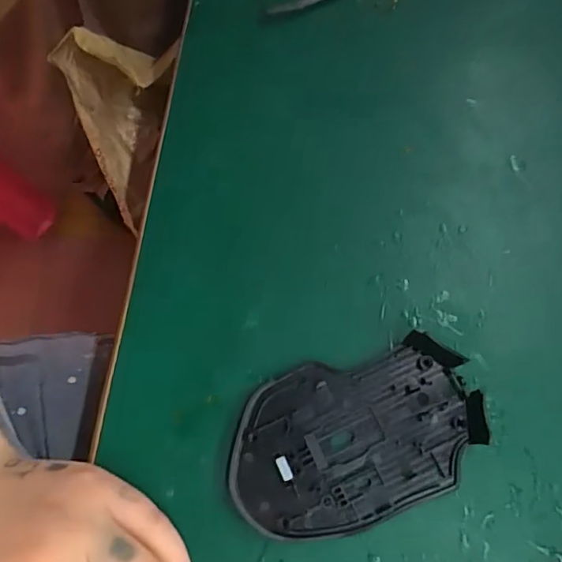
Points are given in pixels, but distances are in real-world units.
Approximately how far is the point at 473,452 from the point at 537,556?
49 millimetres

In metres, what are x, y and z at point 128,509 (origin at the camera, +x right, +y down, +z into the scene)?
(-0.063, 0.094, 0.209)

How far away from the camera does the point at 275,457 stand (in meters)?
0.229

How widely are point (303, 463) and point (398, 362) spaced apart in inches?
2.55

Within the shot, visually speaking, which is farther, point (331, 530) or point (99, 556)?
point (331, 530)

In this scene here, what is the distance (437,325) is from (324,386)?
0.211 ft

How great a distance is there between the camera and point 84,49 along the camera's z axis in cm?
53.9

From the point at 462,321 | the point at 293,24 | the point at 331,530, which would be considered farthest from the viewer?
the point at 293,24

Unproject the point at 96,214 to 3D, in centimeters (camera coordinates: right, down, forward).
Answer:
(-39.2, -14.2, 107.6)

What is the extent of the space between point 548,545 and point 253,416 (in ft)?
0.459

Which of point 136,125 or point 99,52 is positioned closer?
point 99,52

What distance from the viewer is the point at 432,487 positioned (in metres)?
0.226

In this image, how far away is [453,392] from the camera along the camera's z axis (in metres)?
0.237

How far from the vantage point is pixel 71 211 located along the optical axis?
107.5 centimetres

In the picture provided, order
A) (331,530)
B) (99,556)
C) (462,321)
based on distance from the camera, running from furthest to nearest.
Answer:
(462,321) > (331,530) > (99,556)

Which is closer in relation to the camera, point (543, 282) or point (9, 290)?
point (543, 282)

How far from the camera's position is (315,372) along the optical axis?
241 millimetres

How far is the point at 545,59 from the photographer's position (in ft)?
1.277

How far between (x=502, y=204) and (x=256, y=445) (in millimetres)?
174

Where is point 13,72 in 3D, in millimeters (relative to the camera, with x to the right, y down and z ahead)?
(-343, -268, 649)

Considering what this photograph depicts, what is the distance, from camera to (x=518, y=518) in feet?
0.732

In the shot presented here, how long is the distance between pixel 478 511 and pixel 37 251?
1.154 meters

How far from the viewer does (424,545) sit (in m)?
0.221
